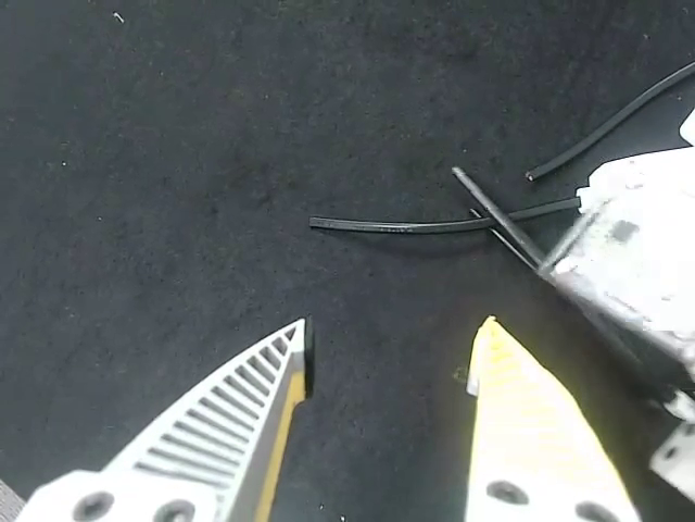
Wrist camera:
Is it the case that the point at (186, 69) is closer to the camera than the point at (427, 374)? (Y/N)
N
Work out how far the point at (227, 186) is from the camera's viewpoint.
The camera sees the point at (227, 186) at a depth of 261 mm.
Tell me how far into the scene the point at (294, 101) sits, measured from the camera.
By my estimate, the point at (294, 101) is 261 mm from the camera.
